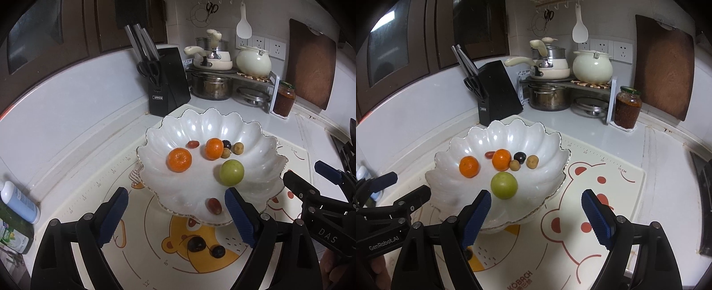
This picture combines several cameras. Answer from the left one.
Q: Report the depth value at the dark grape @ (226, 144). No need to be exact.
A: 300 millimetres
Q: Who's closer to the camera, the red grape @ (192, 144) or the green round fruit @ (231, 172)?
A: The green round fruit
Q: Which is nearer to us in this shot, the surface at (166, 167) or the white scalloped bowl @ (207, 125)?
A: The surface at (166, 167)
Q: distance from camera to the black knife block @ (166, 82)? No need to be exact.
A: 382 millimetres
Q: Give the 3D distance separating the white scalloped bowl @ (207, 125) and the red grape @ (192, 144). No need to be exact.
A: 70 millimetres
